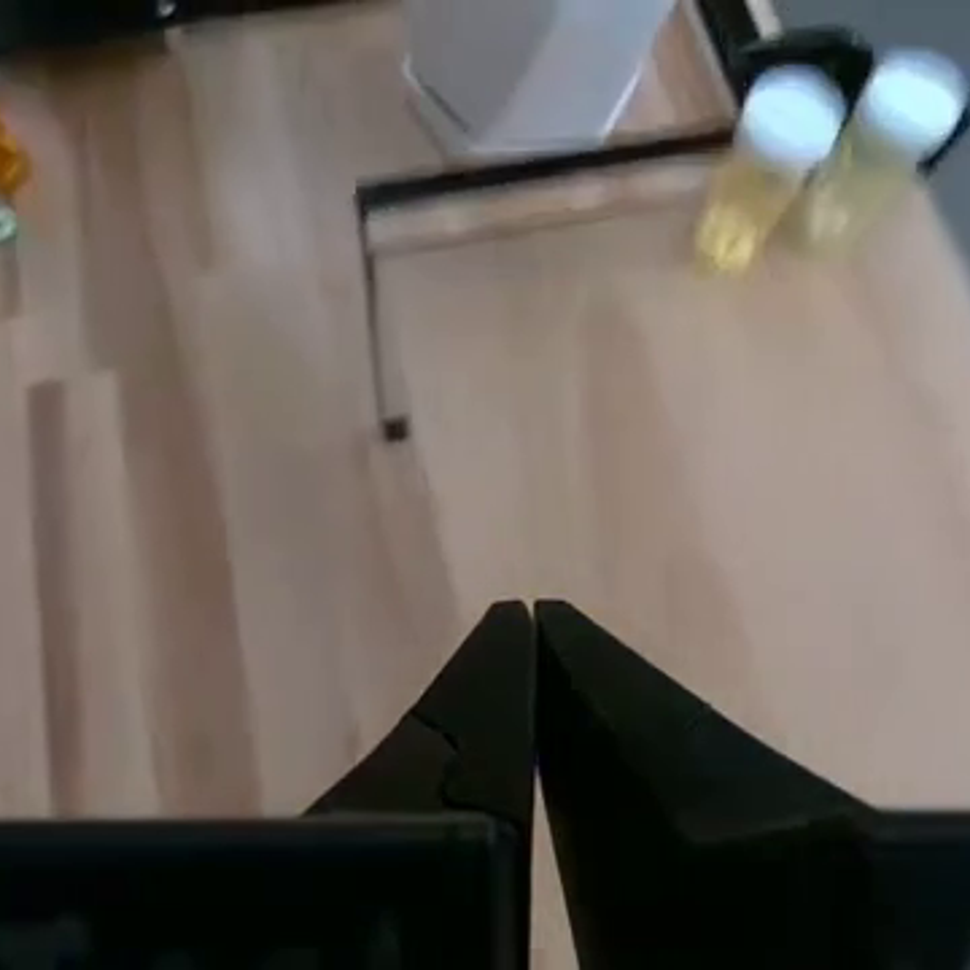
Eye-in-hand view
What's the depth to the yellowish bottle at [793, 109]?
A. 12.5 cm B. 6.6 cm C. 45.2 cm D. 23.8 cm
D

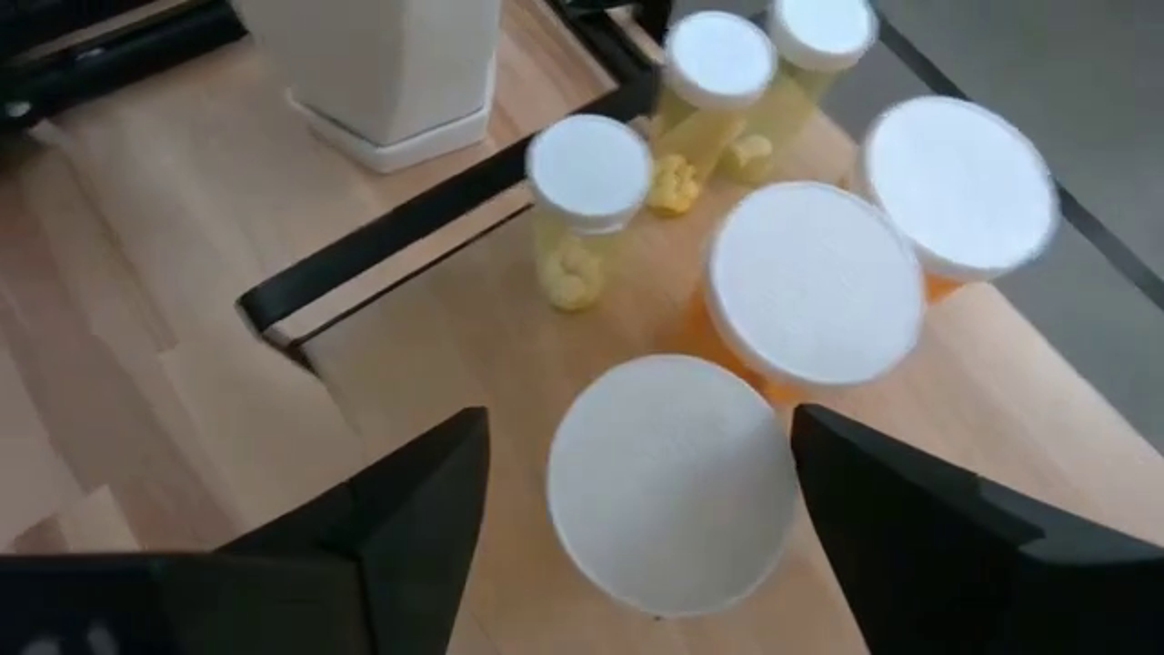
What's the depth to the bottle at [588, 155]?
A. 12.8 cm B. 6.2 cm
A

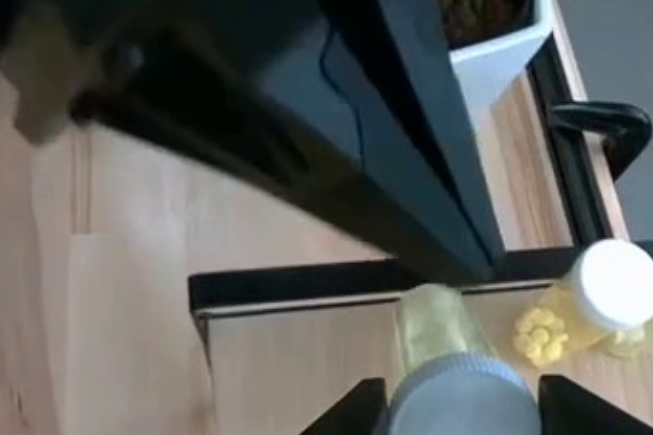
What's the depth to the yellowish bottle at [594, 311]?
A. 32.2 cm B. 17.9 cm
B

